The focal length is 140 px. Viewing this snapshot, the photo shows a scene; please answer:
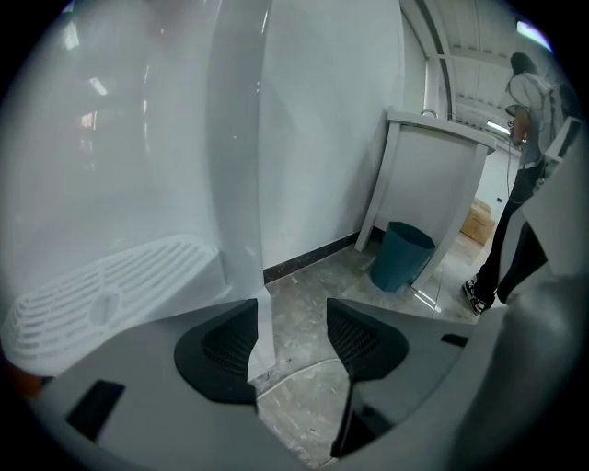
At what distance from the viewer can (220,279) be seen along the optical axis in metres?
0.076

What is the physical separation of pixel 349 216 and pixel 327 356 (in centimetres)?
62.7

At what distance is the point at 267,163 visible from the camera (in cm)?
33.8

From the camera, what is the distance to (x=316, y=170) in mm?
439

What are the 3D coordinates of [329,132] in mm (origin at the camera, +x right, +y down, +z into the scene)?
(119, -335, 389)

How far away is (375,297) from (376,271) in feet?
0.407

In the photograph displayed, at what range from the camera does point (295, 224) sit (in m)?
0.508

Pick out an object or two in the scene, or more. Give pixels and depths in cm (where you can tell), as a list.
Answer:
- white partition [433, 175]
- teal bin [402, 256]: 46.2 cm
- white slatted panel [101, 285]

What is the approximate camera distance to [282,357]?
0.335 meters

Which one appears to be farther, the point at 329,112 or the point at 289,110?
the point at 329,112

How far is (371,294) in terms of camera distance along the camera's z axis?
0.556 m

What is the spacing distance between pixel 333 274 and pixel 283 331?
360 millimetres

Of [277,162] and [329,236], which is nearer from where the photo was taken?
[277,162]

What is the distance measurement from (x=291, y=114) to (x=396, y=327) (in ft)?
1.450

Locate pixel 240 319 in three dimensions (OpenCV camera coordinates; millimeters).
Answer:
(-30, 50, 69)

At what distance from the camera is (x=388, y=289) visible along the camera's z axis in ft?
1.830

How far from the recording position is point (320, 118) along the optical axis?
1.134ft

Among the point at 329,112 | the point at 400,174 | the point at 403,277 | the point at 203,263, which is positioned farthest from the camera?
the point at 400,174
